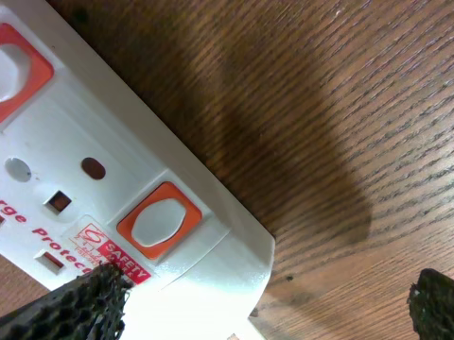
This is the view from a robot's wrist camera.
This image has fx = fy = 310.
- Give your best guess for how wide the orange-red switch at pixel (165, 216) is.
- 22 mm.
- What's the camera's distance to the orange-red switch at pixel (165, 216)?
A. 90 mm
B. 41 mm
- A
